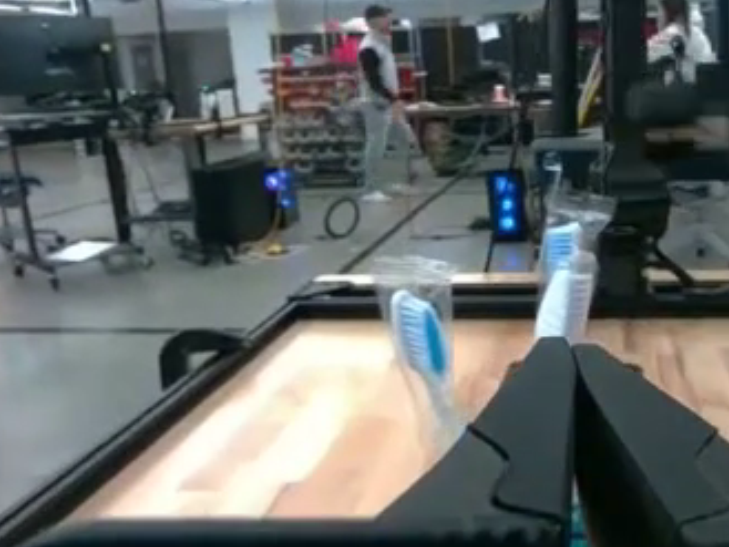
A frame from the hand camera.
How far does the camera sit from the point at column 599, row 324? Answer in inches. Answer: around 28.4 in
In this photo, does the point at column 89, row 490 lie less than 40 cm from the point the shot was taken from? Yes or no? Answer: no
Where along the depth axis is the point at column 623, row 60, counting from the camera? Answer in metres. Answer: around 0.653 m
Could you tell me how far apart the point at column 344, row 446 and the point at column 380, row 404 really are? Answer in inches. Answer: around 2.6 in
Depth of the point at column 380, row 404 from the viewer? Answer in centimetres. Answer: around 62.0 cm
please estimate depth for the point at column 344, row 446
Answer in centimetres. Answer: around 56.3 cm
